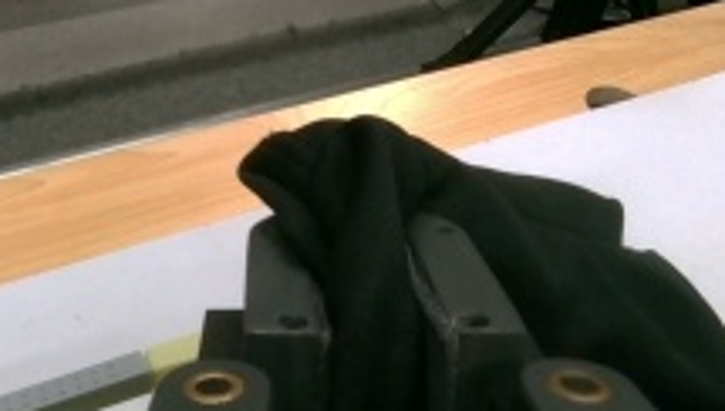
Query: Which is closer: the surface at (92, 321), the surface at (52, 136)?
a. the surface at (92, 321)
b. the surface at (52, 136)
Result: a
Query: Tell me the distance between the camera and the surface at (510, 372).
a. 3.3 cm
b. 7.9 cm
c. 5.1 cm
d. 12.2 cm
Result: b
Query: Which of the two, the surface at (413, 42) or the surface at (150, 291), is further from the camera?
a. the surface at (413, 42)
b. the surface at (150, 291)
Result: a
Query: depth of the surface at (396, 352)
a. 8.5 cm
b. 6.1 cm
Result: a
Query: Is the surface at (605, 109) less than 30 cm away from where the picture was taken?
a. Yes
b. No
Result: b
